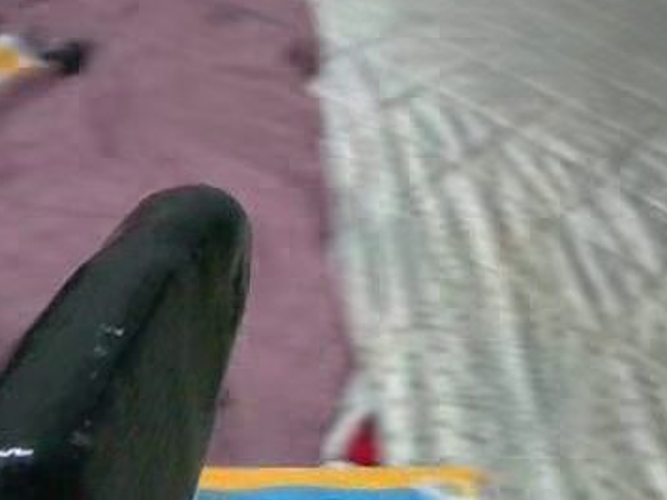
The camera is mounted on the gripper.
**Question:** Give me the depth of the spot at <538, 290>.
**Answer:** 53.2cm.

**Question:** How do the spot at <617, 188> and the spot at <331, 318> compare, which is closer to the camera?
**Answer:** The spot at <331, 318>.

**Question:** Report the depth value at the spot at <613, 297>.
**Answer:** 53.4cm.

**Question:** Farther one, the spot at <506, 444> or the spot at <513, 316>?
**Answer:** The spot at <513, 316>.

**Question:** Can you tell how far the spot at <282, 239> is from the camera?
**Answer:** 48.6cm.

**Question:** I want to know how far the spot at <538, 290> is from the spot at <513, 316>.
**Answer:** 3.7cm.

